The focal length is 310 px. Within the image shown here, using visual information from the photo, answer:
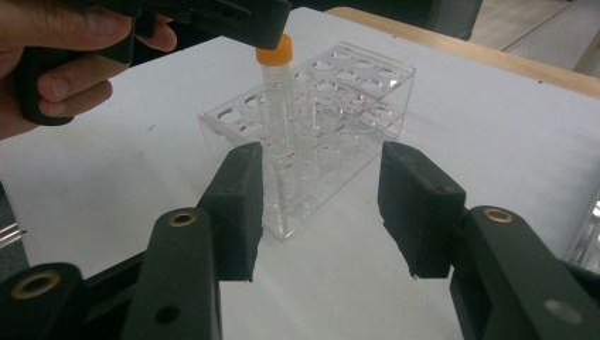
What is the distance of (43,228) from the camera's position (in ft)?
0.771

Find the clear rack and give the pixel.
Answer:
(340, 106)

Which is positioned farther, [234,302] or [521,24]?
[521,24]

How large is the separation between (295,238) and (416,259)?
0.147 metres

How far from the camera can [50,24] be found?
0.132 meters

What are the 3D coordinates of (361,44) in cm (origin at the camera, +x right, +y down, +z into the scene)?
(8.9, -18.1, 44.3)

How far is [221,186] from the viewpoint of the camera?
78 mm

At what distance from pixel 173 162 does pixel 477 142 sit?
284 millimetres

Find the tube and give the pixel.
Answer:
(275,53)

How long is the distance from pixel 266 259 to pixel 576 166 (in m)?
0.273

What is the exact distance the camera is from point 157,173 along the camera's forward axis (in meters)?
0.273

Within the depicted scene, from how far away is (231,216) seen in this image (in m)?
0.075

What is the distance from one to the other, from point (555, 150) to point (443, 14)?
1.473m

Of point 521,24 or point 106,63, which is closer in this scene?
point 106,63

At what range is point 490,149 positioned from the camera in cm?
28.1

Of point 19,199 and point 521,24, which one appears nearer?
point 19,199

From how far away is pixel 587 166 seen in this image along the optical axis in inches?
10.29

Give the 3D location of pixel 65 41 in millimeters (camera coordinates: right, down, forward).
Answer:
(-107, -58, 139)

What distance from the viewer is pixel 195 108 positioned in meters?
0.344
